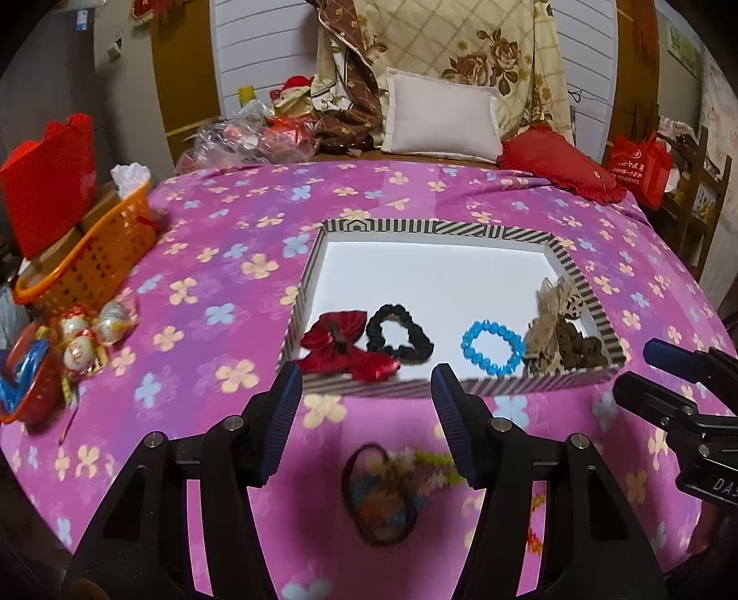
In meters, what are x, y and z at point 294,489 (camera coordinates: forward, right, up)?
(0.171, -0.051, -0.138)

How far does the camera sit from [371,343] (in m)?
0.24

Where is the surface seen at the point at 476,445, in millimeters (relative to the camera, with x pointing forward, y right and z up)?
(71, 32, -42)

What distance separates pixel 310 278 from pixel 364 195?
268mm

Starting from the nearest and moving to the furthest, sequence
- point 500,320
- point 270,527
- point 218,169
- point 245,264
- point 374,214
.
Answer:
1. point 270,527
2. point 500,320
3. point 245,264
4. point 374,214
5. point 218,169

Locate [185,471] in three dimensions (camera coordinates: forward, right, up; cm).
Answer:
(6.1, -5.3, -5.0)

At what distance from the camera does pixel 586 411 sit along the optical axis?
0.19m

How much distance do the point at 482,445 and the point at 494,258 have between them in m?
0.33

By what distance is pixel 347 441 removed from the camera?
20.0 centimetres

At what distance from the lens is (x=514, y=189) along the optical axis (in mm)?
528

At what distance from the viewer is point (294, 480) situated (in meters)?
0.18

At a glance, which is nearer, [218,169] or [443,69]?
[218,169]

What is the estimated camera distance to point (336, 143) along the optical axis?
0.78m

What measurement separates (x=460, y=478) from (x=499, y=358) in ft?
0.39

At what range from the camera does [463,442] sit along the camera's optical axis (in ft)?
0.25

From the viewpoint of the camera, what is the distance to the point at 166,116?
0.86 m

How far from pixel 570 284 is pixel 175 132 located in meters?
1.51

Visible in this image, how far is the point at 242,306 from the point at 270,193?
1.043ft

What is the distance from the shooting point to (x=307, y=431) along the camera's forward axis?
0.21 metres

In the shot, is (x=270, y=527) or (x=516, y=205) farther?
(x=516, y=205)

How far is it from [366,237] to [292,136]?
603mm

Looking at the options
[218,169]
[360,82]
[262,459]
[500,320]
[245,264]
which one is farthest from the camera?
[360,82]

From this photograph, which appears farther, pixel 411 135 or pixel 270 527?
pixel 411 135
